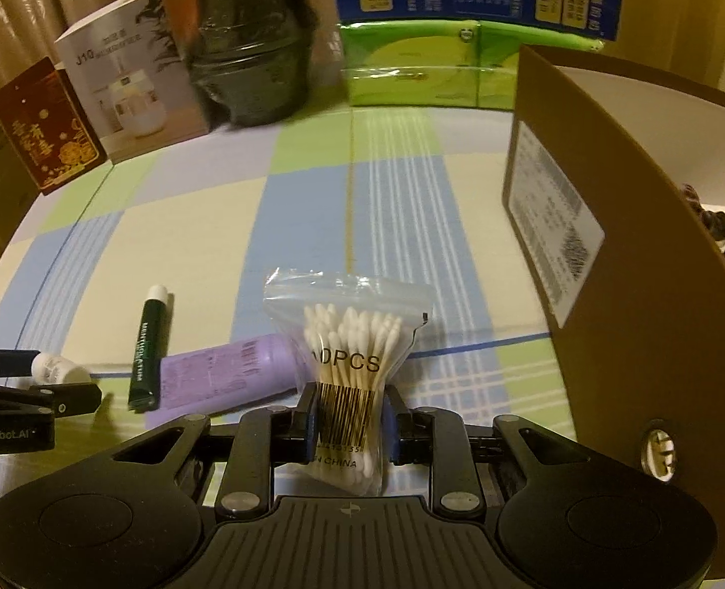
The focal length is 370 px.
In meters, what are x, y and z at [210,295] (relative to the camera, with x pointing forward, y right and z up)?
(0.216, -0.092, 0.000)

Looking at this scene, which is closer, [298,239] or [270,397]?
[270,397]

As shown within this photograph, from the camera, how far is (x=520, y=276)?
204 millimetres

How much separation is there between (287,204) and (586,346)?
0.210 m

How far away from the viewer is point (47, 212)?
12.32 inches

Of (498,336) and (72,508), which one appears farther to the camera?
(498,336)

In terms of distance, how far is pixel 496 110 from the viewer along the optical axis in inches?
12.71

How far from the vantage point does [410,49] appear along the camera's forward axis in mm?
282

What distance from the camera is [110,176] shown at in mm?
331

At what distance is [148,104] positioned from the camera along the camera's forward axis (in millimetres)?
301

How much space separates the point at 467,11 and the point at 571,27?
10.2cm

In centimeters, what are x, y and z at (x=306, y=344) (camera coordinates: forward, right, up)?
(13.6, -2.1, -1.8)

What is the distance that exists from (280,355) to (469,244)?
0.131 metres

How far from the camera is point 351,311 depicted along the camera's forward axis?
5.41 inches

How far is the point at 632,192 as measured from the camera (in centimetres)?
9.6

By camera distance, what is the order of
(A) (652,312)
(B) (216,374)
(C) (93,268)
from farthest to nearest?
(C) (93,268), (B) (216,374), (A) (652,312)

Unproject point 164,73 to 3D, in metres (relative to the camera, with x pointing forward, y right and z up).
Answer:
(0.280, -0.189, 0.216)

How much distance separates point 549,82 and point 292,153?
0.724 feet

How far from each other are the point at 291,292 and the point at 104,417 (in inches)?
5.70

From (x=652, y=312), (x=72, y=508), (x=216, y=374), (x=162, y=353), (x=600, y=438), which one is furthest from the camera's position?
(x=162, y=353)

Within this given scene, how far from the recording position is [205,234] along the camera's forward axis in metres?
0.251

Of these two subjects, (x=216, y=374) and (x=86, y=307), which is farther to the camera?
(x=86, y=307)

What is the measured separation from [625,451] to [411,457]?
85 mm
